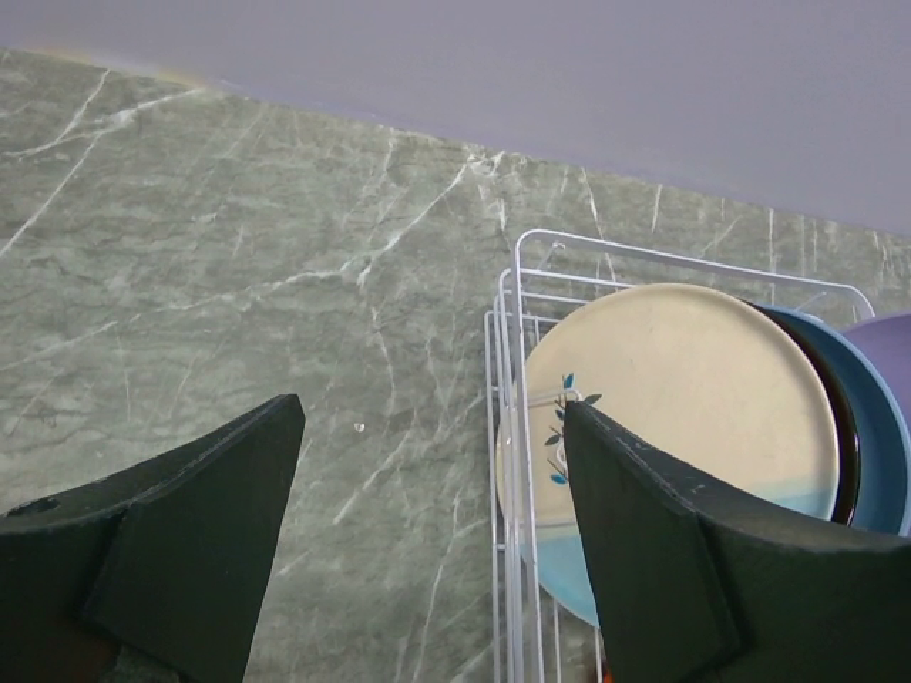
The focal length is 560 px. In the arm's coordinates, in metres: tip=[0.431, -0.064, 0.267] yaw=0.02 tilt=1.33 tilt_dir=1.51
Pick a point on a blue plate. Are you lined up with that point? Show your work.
Blue plate: pixel (880, 511)
Going straight down, the gripper lands at: (324, 522)
Error right in the picture ≈ 0.247 m
Error up in the picture ≈ -0.005 m
Picture right, in the arm's axes = (cos(yaw), sin(yaw)) = (cos(0.02), sin(0.02)) = (1.000, 0.020)
Picture up, in the arm's axes = (-sin(yaw), cos(yaw)) = (-0.020, 1.000)
Move = error right * picture right + error up * picture up = 0.247 * (1.000, 0.020) + (-0.005) * (-0.020, 1.000) = (0.247, 0.000) m
Target = tip + move = (0.431, -0.064) + (0.247, 0.000) = (0.678, -0.064) m
Distance to move = sqrt(0.247^2 + 0.000^2) = 0.247 m
Lined up (within 0.02 m)? 0.247 >= 0.02, so no
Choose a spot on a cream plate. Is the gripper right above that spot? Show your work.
Cream plate: pixel (681, 362)
Going straight down, the gripper lands at: (324, 522)
Error right in the picture ≈ 0.185 m
Error up in the picture ≈ 0.084 m
Picture right, in the arm's axes = (cos(yaw), sin(yaw)) = (cos(0.02), sin(0.02)) = (1.000, 0.020)
Picture up, in the arm's axes = (-sin(yaw), cos(yaw)) = (-0.020, 1.000)
Move = error right * picture right + error up * picture up = 0.185 * (1.000, 0.020) + 0.084 * (-0.020, 1.000) = (0.183, 0.088) m
Target = tip + move = (0.431, -0.064) + (0.183, 0.088) = (0.614, 0.024) m
Distance to move = sqrt(0.183^2 + 0.088^2) = 0.203 m
Lined up (within 0.02 m)? 0.203 >= 0.02, so no
